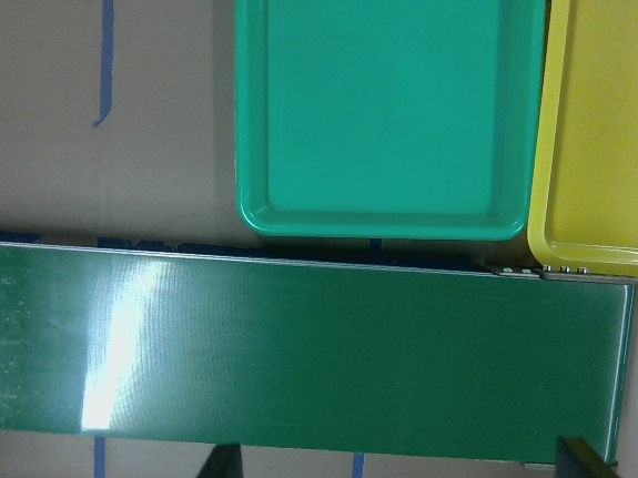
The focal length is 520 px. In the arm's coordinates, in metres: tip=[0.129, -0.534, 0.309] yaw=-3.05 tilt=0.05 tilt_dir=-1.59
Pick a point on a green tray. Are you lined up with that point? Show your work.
Green tray: pixel (388, 113)
Spot straight below the gripper: (372, 321)
Offset right in the image: about 0.019 m
Offset up in the image: about 0.174 m
Image right, in the arm's axes = (cos(yaw), sin(yaw)) = (cos(-3.05), sin(-3.05)) = (-0.996, -0.091)
Image up, in the arm's axes = (-sin(yaw), cos(yaw)) = (0.091, -0.996)
Move = offset right * image right + offset up * image up = 0.019 * (-0.996, -0.091) + 0.174 * (0.091, -0.996) = (-0.003, -0.175) m
Goal = tip + move = (0.129, -0.534) + (-0.003, -0.175) = (0.126, -0.709) m
Length of the move = sqrt((-0.003)^2 + (-0.175)^2) = 0.175 m
Lined up (within 0.02 m)? 0.175 >= 0.02, so no
